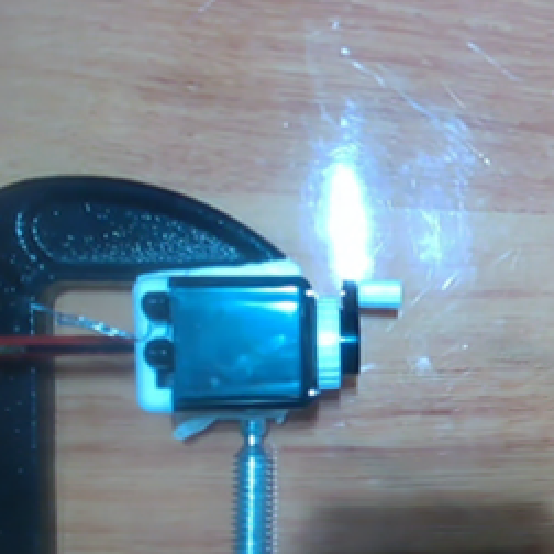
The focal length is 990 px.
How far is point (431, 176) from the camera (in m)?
0.406
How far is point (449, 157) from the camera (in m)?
0.406
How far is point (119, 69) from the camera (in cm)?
40.0
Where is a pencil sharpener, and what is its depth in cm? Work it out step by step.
Position in the image: (247, 341)
Edge pixels: (137, 342), (359, 332)
Apparent span = sqrt((359 - 137)^2 + (342 - 332)^2) = 222 px
Real span: about 7.7 cm
Distance = focal length * real span / apparent span = 990 * 7.7 / 222 = 34.3 cm
